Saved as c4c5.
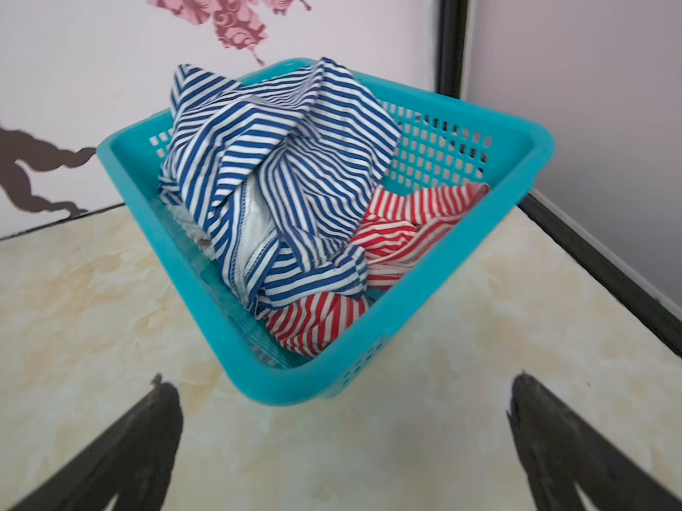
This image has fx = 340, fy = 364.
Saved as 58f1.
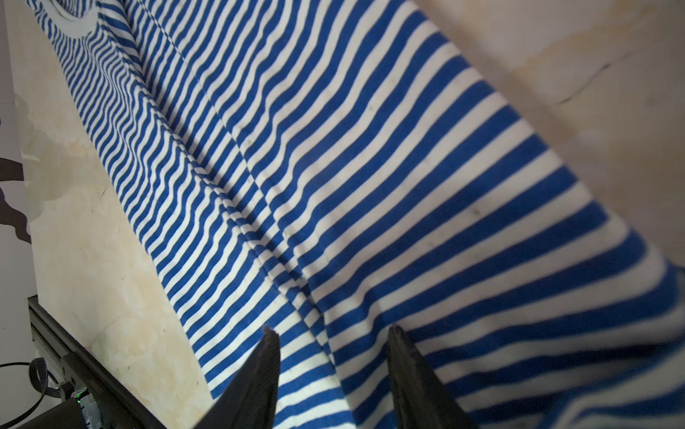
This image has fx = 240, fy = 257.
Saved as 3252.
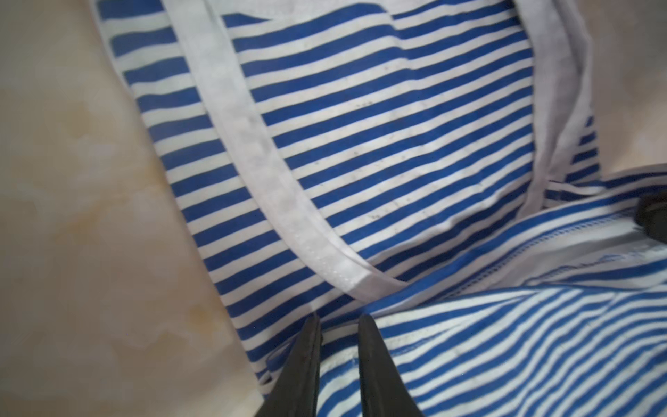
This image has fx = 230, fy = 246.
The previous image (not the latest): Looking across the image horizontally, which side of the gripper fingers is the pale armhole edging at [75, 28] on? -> left
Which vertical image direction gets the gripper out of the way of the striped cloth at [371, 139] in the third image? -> down
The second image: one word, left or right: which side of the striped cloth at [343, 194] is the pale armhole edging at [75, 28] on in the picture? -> left
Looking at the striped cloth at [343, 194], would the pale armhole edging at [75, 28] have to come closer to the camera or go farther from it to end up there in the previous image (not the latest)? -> closer
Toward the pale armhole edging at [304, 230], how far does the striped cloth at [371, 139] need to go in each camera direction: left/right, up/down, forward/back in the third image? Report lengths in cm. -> left: 2.9 centimeters, then down: 3.7 centimeters, then back: 0.8 centimeters
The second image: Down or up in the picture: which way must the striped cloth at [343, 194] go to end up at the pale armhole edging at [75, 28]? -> up
